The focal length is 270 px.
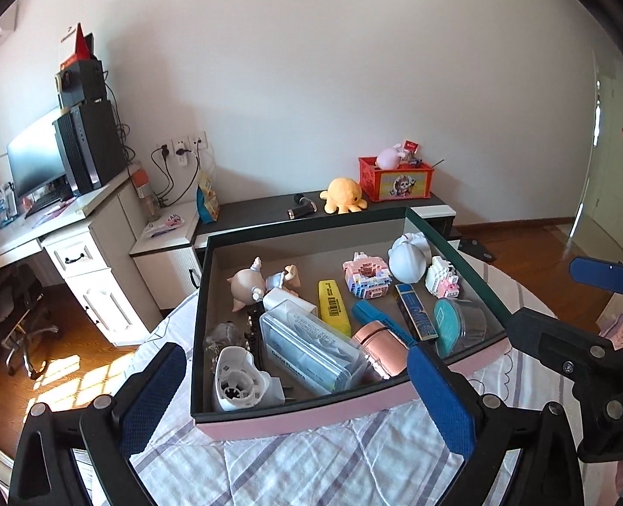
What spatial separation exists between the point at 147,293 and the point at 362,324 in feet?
3.719

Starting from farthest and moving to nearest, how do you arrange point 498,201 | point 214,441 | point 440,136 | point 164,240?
point 498,201
point 440,136
point 164,240
point 214,441

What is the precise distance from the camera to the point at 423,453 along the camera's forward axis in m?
0.155

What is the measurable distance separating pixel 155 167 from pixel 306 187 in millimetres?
782

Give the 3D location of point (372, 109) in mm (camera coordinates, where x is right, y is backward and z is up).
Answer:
(314, -1173, 716)

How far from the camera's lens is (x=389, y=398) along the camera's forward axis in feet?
0.582

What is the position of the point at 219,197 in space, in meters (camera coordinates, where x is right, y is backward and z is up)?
(-0.466, -1.287, 0.288)

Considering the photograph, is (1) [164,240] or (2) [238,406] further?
(1) [164,240]

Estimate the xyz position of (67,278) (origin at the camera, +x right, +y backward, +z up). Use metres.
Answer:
(-1.001, -0.756, -0.087)

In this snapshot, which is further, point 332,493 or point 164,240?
point 164,240

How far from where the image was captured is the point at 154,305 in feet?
3.617

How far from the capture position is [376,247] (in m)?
0.378

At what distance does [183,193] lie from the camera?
121.1 centimetres

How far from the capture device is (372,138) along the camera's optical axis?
126.0 cm

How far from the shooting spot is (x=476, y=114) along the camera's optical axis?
4.053ft

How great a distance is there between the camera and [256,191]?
4.317 feet

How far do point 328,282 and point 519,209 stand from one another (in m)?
2.235

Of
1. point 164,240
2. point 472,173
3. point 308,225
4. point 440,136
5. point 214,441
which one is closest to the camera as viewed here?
point 214,441

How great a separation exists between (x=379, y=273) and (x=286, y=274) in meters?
0.105

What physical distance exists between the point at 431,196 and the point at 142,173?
4.678 ft

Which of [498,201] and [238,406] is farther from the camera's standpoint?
[498,201]

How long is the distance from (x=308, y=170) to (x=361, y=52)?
2.223 ft

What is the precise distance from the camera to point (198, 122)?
1060 mm
